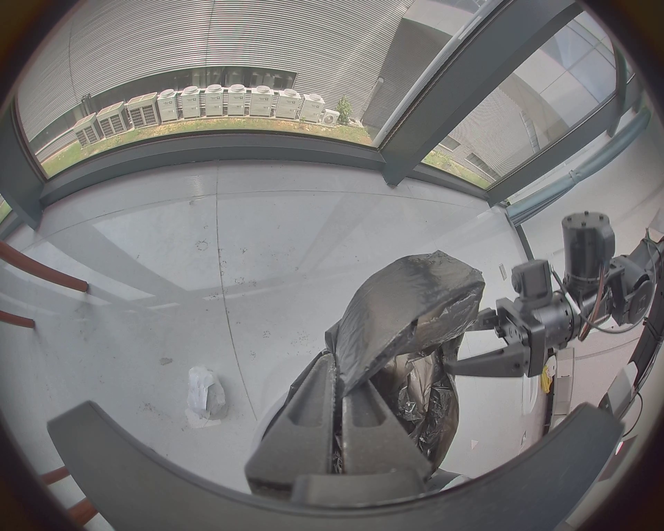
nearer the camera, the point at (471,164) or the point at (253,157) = The point at (253,157)
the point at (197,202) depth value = 16 inches
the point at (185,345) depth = 12 inches
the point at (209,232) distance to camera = 15 inches
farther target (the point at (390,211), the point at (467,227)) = The point at (467,227)
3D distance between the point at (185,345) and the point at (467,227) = 54 inches
